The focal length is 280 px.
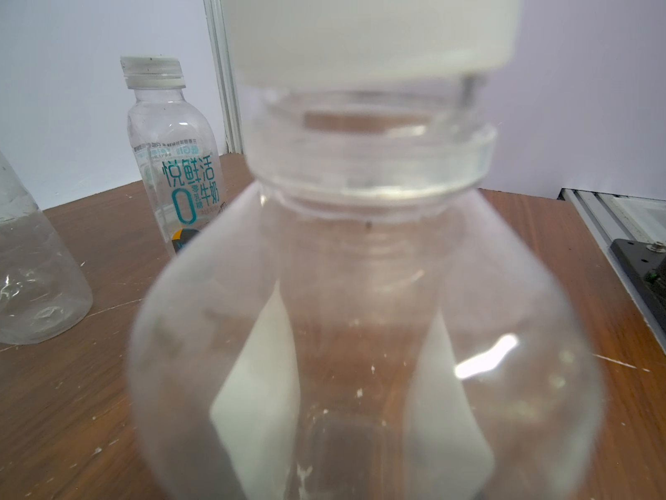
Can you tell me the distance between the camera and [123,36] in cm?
46.5

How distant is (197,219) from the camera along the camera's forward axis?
0.26 meters

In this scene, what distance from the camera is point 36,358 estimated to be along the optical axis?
7.50 inches

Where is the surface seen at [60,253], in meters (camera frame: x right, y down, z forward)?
(-0.211, 0.003, 0.216)

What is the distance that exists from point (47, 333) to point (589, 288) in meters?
0.47

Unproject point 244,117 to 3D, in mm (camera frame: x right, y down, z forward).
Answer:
(-189, -262, 619)

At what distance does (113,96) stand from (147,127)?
361 millimetres

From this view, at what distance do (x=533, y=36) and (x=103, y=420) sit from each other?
2.035 feet

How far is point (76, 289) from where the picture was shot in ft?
0.74

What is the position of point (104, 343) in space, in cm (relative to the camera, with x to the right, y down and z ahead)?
(-17.0, 6.5, 20.3)

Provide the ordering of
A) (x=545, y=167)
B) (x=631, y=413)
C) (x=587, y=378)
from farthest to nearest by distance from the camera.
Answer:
(x=545, y=167), (x=587, y=378), (x=631, y=413)

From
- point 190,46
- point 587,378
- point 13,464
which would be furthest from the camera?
point 190,46

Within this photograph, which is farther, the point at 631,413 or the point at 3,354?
the point at 3,354

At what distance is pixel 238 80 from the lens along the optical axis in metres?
0.61

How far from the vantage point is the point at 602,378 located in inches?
7.34

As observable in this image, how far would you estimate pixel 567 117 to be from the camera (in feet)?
1.46

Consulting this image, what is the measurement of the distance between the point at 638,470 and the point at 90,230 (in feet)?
1.73

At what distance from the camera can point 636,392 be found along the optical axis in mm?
178

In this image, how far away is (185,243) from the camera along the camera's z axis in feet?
0.88

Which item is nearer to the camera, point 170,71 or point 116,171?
point 170,71

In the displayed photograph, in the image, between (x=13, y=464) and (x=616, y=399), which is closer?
(x=13, y=464)

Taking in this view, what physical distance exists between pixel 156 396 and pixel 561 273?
369 millimetres

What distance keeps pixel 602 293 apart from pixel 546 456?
0.20 m
